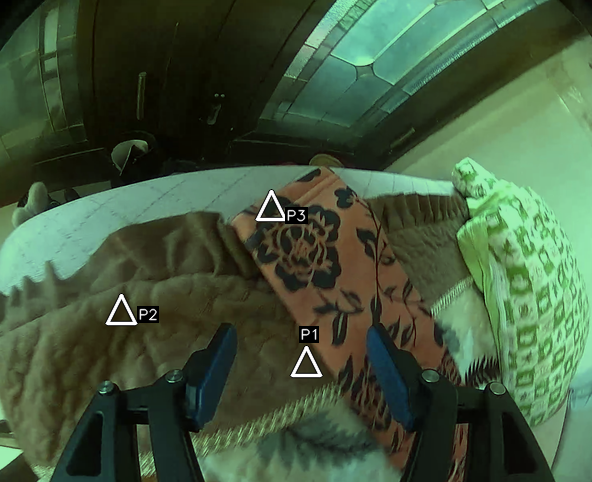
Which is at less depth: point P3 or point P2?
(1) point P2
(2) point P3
(1) point P2
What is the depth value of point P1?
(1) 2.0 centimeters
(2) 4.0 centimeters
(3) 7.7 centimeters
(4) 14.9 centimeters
(4) 14.9 centimeters
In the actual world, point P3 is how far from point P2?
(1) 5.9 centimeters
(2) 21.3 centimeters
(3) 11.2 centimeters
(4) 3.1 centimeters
(3) 11.2 centimeters
